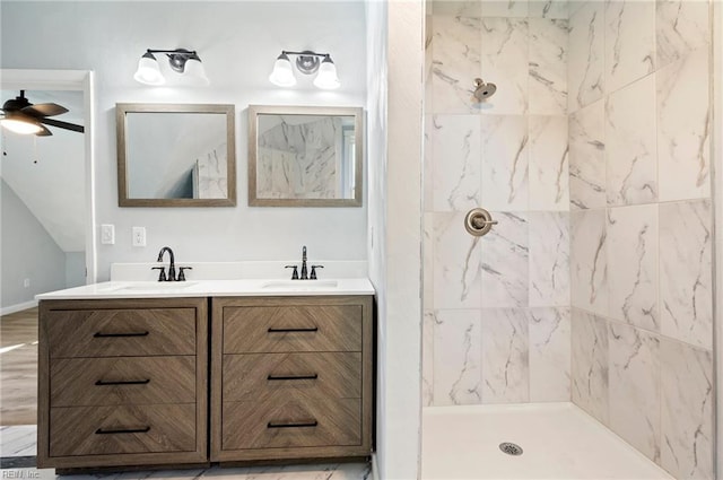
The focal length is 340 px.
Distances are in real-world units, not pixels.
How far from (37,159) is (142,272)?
11.9 ft

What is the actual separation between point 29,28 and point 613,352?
3821mm

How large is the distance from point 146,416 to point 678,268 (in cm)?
240

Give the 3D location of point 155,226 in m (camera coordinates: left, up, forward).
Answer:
(1.27, 0.08, 2.08)

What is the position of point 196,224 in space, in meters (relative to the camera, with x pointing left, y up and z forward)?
(1.03, 0.10, 2.10)

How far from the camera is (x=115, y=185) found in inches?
81.8

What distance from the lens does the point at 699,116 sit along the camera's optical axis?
1292 millimetres

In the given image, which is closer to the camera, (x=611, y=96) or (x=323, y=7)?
(x=611, y=96)

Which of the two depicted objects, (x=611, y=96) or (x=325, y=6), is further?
(x=325, y=6)

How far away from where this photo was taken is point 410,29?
3.94ft

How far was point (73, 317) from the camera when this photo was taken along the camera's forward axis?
5.03ft

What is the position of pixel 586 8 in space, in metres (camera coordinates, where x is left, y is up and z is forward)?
(-1.26, 1.29, 1.88)

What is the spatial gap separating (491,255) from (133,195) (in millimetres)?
2210

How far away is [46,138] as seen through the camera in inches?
153

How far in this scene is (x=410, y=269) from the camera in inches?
49.2

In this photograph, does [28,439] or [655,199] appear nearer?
[655,199]

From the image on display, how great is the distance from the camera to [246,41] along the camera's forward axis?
2.11 meters

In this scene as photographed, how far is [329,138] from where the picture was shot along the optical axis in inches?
83.9

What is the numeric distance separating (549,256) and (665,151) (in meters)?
0.78

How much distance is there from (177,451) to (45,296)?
0.92 meters

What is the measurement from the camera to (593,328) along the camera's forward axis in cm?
187
